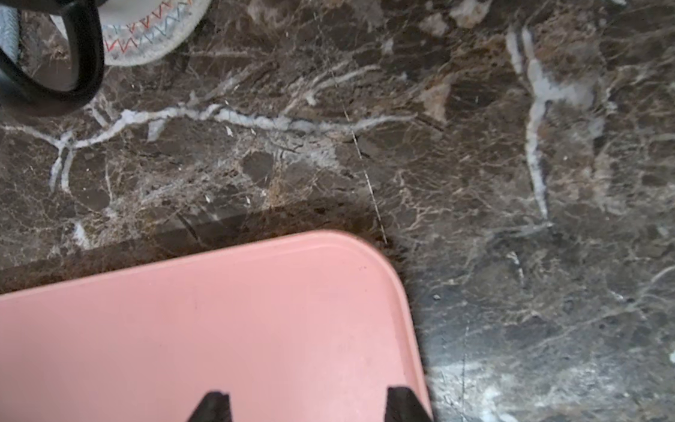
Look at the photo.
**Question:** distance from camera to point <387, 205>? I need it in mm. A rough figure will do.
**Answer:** It's about 181 mm away.

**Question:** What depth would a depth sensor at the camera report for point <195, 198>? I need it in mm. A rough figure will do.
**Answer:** That's 200 mm.

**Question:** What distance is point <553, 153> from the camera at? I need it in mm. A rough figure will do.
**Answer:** 165 mm or so.

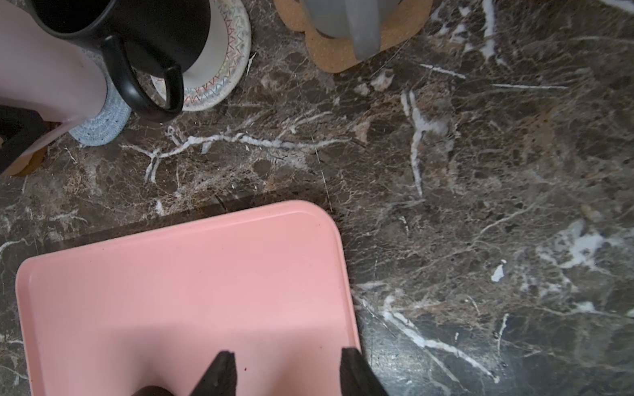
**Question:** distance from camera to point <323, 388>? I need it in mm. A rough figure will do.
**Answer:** It's about 213 mm away.

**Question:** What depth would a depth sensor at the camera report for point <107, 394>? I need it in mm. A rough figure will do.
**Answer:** That's 260 mm.

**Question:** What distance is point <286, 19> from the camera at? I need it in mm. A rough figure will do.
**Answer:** 222 mm or so.

